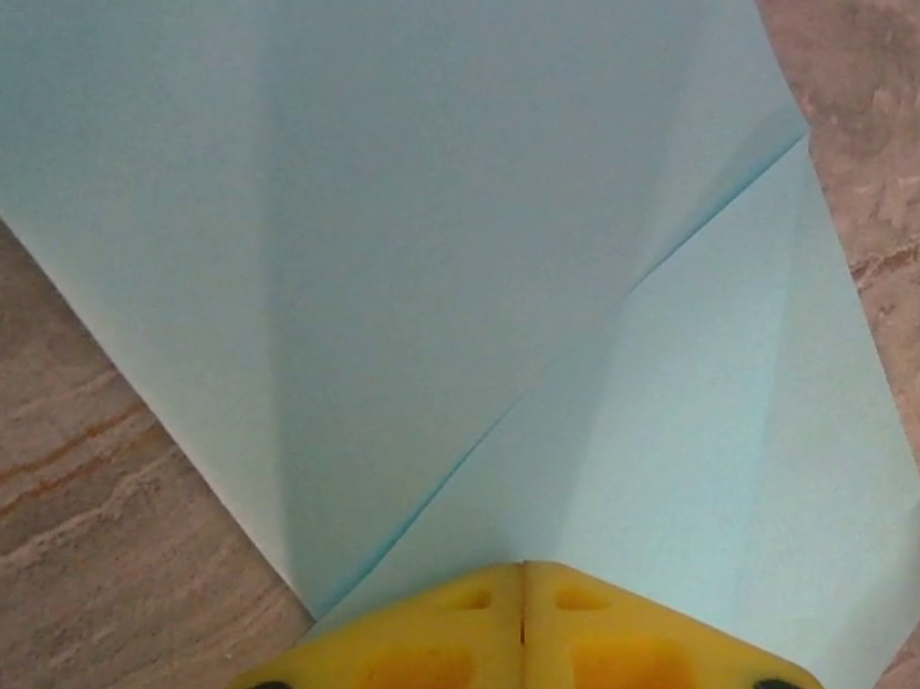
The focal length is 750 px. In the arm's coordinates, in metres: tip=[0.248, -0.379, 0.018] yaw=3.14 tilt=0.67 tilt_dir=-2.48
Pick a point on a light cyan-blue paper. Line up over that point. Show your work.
Light cyan-blue paper: pixel (356, 150)
Spot straight below the gripper: (508, 600)
Offset right in the image ~ -0.020 m
Offset up in the image ~ 0.055 m
Image right, in the arm's axes = (cos(yaw), sin(yaw)) = (cos(3.14), sin(3.14)) = (-1.000, 0.002)
Image up, in the arm's axes = (-sin(yaw), cos(yaw)) = (-0.002, -1.000)
Move = offset right * image right + offset up * image up = -0.020 * (-1.000, 0.002) + 0.055 * (-0.002, -1.000) = (0.020, -0.055) m
New position = tip + move = (0.248, -0.379) + (0.020, -0.055) = (0.268, -0.434) m
Distance to move = sqrt(0.020**2 + (-0.055)**2) = 0.059 m
Already lined up (within 0.02 m)? 0.059 >= 0.02, so no
